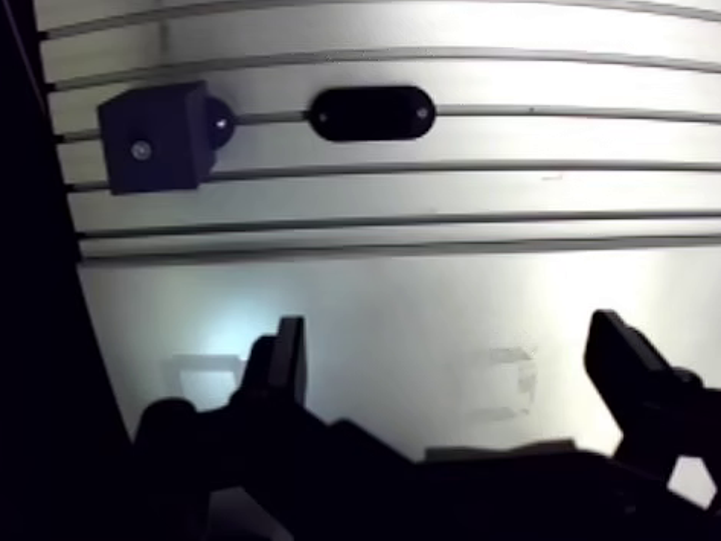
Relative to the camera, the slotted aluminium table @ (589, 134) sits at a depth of 48.7 centimetres.
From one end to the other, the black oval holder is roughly 11.1 centimetres.
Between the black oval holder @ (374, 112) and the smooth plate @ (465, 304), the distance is 20.4 centimetres.
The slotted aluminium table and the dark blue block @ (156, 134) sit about 37.0 centimetres from each other.
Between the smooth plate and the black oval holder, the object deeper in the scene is the smooth plate.
